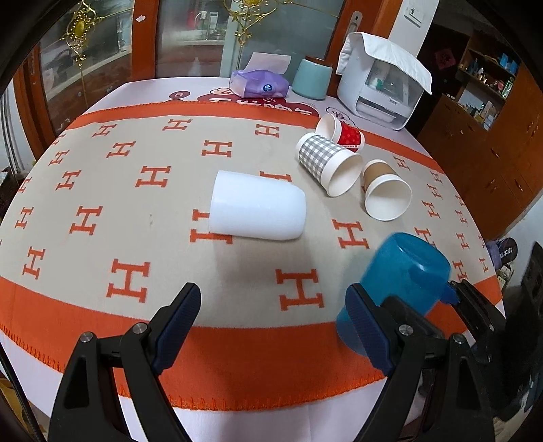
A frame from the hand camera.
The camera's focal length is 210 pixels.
Find a white cup and give the pixel. 256,207
Seen from the camera, which is farther off, the brown cup or the point at 435,187? Reply in plain English. Of the brown cup and the point at 435,187, the camera is farther from the point at 435,187.
which of the pale green jar and the point at 426,298 does the camera see from farther away
Reply in plain English. Of the pale green jar and the point at 426,298, the more distant from the viewpoint is the pale green jar.
please estimate depth for the point at 337,286
Use cm. Reply in plain English. The point at 337,286 is at a depth of 21.3 centimetres.
What's the depth of the point at 202,293 in this frame (cm)? Reply in plain English. The distance from the camera to the point at 202,293 is 18.1 centimetres.
